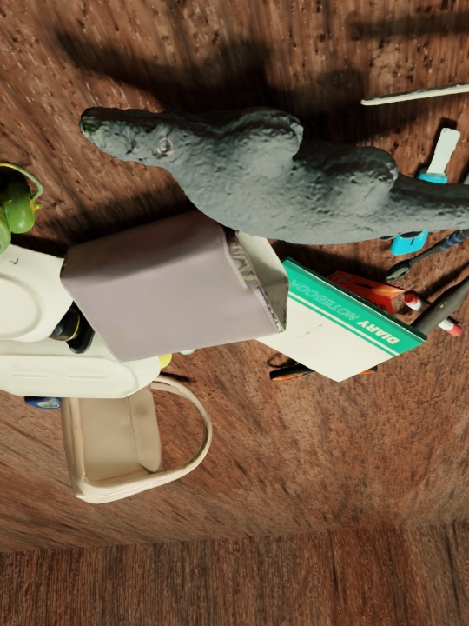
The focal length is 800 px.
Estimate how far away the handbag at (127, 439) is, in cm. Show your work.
Edges: (65, 455), (211, 419)
Physical size across the line of sight ~ 22.8 cm
Size in pixels = sqrt((211 - 65)**2 + (455 - 419)**2) = 150 px
Distance from the camera = focal length * physical size / size in pixels = 800 * 22.8 / 150 = 121.6 cm
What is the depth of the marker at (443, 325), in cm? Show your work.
Edges: (402, 298), (460, 335)
Physical size across the line of sight ~ 8.9 cm
Size in pixels = sqrt((460 - 402)**2 + (335 - 298)**2) = 69 px
Distance from the camera = focal length * physical size / size in pixels = 800 * 8.9 / 69 = 103.2 cm
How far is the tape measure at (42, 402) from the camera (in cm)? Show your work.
Edges: (24, 401), (61, 403)
Physical size across the line of sight ~ 5.9 cm
Size in pixels = sqrt((61 - 24)**2 + (403 - 401)**2) = 37 px
Distance from the camera = focal length * physical size / size in pixels = 800 * 5.9 / 37 = 127.6 cm
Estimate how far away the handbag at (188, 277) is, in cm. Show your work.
Edges: (74, 303), (282, 265)
Physical size across the line of sight ~ 21.9 cm
Size in pixels = sqrt((282 - 74)**2 + (303 - 265)**2) = 211 px
Distance from the camera = focal length * physical size / size in pixels = 800 * 21.9 / 211 = 83.0 cm
